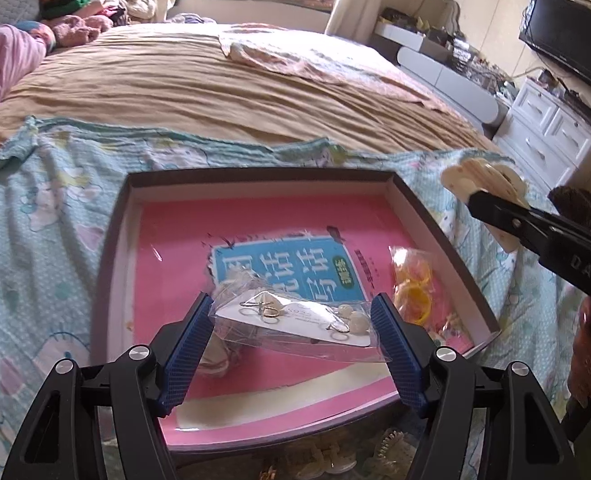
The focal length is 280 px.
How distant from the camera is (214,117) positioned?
0.396 metres

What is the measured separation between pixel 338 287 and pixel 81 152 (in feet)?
1.194

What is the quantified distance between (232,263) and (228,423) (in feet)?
0.414

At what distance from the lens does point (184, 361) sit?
0.079 meters

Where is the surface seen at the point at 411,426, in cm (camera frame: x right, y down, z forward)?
(7.8, 12.5, 14.3)

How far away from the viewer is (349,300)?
0.747 feet

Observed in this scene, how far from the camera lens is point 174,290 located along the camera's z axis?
0.650ft

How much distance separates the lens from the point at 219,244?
0.236 metres

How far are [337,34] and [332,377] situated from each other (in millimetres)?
2854

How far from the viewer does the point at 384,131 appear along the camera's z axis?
0.486 meters

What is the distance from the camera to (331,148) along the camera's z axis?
0.360 m

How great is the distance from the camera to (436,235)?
0.269 m

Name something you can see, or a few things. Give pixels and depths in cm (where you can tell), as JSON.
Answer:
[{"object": "earring packet", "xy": [296, 324], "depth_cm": 12.3}, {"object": "cartoon-print sheet", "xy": [21, 223]}, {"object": "pink book cover", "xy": [184, 250], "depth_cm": 22.4}, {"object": "tray", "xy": [112, 254], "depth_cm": 17.4}]

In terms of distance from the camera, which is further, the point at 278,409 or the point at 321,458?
the point at 278,409

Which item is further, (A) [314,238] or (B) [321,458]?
(A) [314,238]

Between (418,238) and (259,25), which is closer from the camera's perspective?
(418,238)

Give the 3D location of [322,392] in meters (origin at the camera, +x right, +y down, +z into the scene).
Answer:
(0.019, 0.105, 0.171)

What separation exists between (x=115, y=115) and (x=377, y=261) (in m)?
0.451
